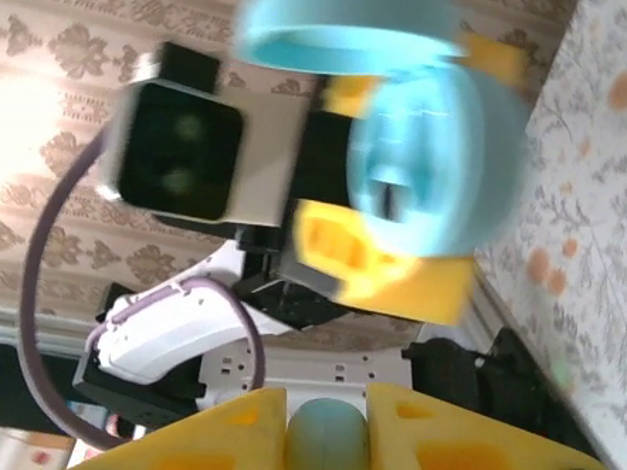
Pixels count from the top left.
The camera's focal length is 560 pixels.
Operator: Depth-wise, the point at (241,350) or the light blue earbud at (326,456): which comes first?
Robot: light blue earbud at (326,456)
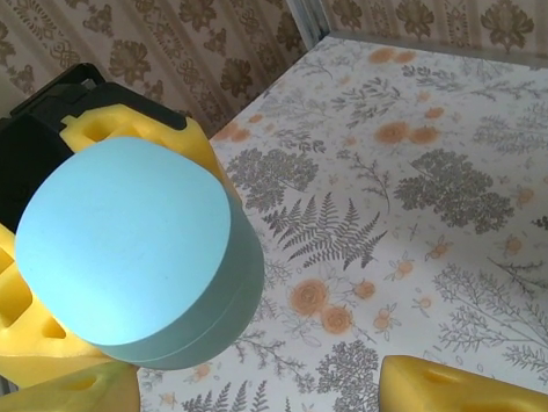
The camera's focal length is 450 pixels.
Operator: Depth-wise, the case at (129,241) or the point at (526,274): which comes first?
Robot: case at (129,241)
